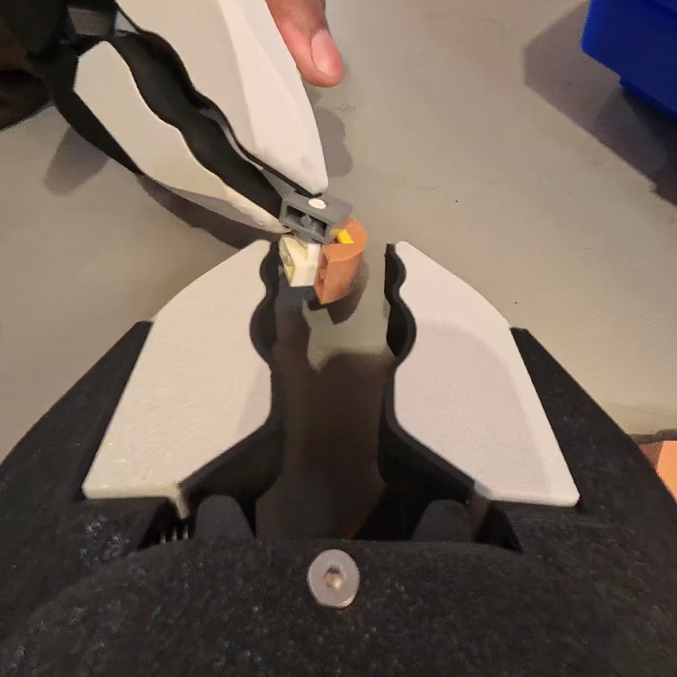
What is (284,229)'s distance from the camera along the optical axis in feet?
0.411

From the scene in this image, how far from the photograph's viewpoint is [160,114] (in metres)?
0.123

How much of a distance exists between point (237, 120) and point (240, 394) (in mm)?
73

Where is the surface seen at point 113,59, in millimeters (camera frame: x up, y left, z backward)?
(86, 70, -122)

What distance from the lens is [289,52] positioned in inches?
4.20

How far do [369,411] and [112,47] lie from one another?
0.143 m

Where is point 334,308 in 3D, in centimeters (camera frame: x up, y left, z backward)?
(1.3, 0.2, -16.8)

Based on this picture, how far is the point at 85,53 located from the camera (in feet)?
0.419

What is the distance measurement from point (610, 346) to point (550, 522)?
0.099m

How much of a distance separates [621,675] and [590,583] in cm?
1.1

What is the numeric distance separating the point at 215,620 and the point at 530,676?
0.032m

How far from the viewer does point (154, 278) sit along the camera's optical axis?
0.632 feet

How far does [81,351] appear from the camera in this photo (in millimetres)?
194

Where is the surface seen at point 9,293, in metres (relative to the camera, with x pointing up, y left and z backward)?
(0.023, 0.163, -0.212)

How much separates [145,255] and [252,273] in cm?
11.3

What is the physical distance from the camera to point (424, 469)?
0.240 feet

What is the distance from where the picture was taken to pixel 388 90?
0.602ft

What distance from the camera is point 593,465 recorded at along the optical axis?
2.81 inches
